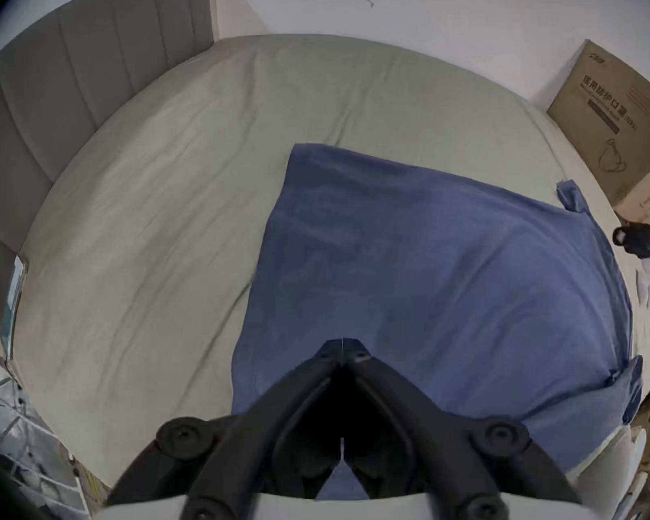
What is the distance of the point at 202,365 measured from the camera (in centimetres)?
14.5

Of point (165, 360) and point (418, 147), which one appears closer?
point (165, 360)

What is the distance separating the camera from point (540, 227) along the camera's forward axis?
22.2 cm

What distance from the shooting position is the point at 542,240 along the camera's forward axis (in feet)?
0.698

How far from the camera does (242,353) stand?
0.503 feet

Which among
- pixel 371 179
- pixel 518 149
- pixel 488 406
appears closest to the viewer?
pixel 488 406

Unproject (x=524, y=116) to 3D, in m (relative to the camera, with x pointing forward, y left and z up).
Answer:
(0.427, -0.599, 0.428)

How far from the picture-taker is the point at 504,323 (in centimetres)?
16.7

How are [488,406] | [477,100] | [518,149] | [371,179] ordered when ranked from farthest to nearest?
[477,100] > [518,149] > [371,179] > [488,406]

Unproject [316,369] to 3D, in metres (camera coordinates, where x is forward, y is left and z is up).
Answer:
(0.084, 0.004, -0.042)

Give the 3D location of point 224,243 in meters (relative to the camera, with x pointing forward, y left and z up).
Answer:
(0.188, 0.086, 0.013)

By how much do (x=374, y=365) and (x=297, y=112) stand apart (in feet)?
1.051

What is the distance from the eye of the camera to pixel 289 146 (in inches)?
9.64

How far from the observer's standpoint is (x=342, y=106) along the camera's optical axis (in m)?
0.295

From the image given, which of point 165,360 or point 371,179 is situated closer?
point 165,360

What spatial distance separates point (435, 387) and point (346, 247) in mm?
135

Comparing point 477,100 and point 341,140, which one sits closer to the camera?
point 341,140

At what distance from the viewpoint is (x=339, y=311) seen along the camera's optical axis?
170mm

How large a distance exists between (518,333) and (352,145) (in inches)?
10.80

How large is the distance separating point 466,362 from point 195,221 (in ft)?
0.881

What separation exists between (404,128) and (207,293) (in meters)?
0.315

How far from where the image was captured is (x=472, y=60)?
536 millimetres

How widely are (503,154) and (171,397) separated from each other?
53.2 centimetres
